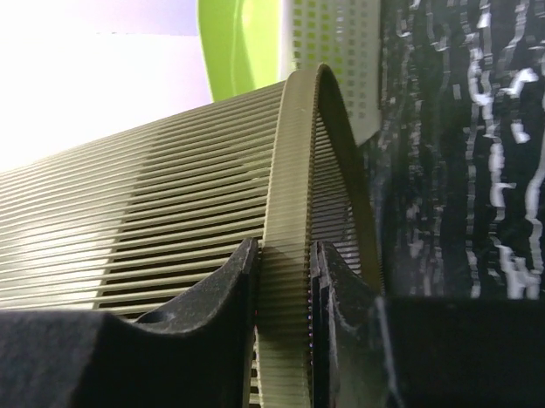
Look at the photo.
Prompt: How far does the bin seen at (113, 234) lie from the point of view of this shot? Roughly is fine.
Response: 0.18 metres or so.

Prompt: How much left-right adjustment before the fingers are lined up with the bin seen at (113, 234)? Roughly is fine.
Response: 0.09 metres to the left to line up with the bin seen at (113, 234).

